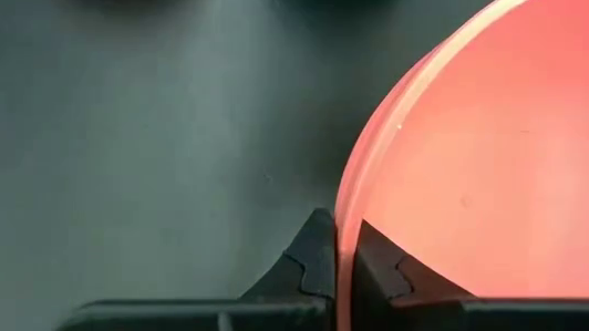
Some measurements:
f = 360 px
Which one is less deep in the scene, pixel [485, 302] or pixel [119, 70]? Pretty sure it's pixel [485, 302].
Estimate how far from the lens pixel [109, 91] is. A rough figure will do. Looks like 266 mm.
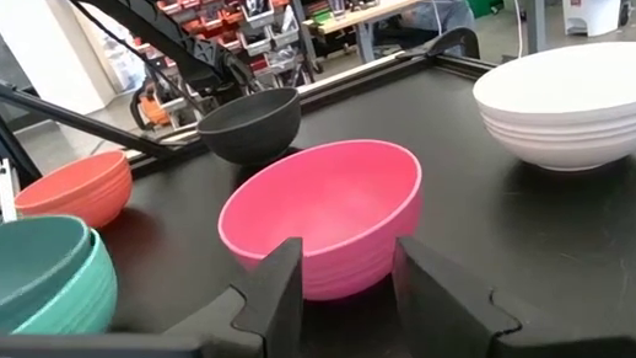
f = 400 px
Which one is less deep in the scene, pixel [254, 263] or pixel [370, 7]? Pretty sure it's pixel [254, 263].
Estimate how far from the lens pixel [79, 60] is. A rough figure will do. Looks like 4334 mm.
